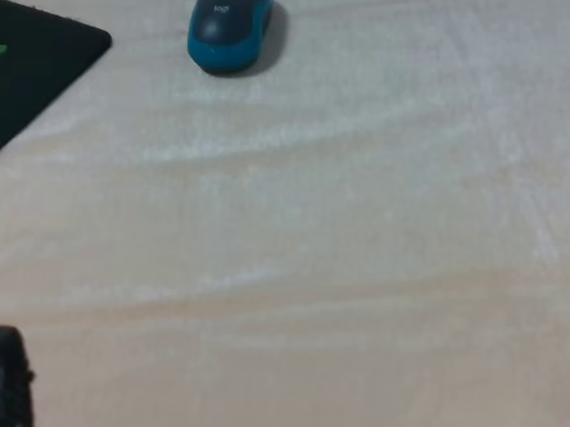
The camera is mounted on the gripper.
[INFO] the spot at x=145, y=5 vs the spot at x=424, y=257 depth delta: 7.5in
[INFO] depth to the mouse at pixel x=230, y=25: 21.3in
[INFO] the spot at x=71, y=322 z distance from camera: 17.1in
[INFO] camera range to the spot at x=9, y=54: 23.4in
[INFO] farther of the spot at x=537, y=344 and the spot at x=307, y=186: The spot at x=307, y=186
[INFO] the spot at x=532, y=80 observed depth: 20.8in
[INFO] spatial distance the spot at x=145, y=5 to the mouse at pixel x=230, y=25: 4.8in
